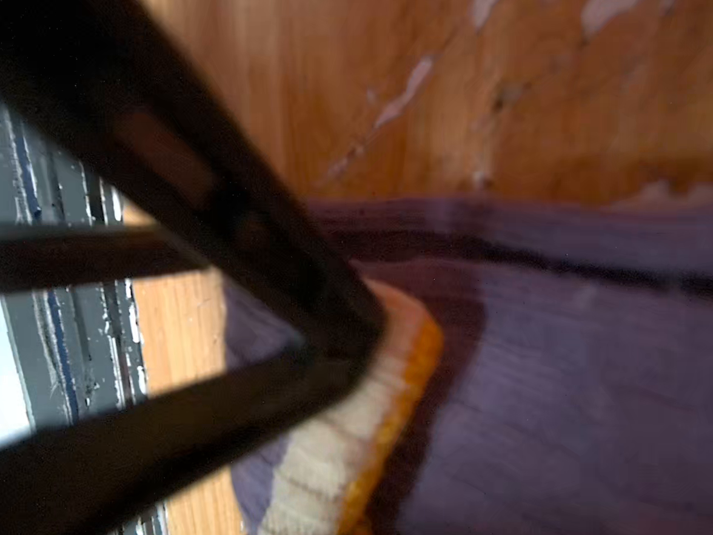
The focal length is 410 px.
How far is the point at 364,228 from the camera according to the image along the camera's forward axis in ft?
0.266

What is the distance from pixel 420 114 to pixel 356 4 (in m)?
0.021

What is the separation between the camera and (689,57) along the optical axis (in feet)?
0.188

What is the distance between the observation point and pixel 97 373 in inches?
6.29

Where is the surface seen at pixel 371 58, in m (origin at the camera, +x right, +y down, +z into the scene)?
(0.002, -0.034, 0.075)

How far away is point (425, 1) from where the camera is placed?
6.9 cm

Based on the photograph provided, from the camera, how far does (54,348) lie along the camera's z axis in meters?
0.170

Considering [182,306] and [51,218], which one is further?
[51,218]

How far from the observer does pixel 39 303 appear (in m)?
0.168

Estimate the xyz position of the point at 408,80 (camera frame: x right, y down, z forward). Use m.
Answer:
(0.008, -0.029, 0.073)

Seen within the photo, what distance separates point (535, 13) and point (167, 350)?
120 mm

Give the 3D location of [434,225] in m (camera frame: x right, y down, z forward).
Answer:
(0.013, -0.007, 0.074)

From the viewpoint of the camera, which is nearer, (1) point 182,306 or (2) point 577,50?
(2) point 577,50

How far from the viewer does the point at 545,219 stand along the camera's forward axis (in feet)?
0.216

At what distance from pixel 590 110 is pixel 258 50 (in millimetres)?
61

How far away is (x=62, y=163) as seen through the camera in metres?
0.137

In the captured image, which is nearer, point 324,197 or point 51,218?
point 324,197

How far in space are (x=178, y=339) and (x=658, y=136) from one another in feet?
0.383

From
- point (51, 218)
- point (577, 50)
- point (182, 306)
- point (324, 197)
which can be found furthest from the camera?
point (51, 218)

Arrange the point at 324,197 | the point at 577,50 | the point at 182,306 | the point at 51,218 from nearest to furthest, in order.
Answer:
the point at 577,50
the point at 324,197
the point at 182,306
the point at 51,218

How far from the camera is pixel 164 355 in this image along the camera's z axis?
0.411 ft

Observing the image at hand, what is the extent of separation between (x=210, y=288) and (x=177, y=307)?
1.8cm
